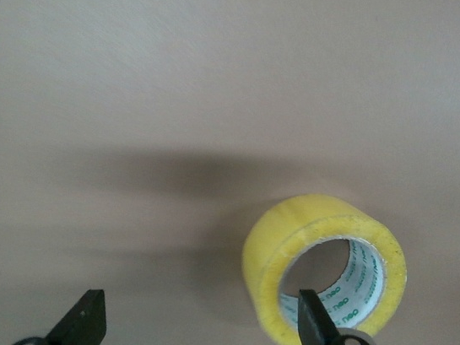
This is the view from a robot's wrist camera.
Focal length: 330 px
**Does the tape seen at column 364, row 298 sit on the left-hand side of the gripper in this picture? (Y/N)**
N

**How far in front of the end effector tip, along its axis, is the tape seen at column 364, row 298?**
8.0 cm

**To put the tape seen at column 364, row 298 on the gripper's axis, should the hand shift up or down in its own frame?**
down

